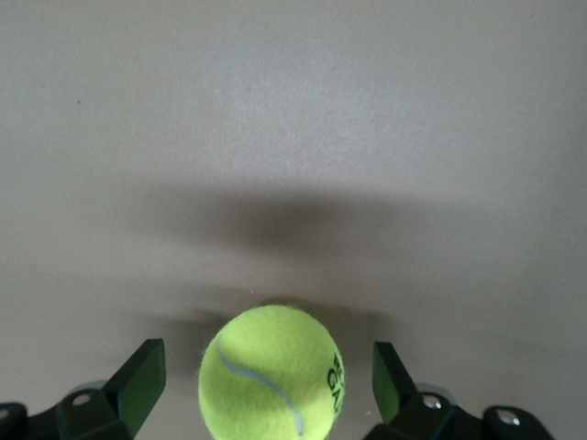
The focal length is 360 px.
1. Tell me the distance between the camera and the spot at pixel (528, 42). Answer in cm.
17.0 centimeters
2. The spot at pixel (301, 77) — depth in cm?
17.6 centimeters
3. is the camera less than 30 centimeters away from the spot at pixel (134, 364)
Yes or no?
yes
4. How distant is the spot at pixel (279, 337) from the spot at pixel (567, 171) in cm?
16.5 centimeters
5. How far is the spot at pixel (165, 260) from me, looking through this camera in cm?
19.1 centimeters
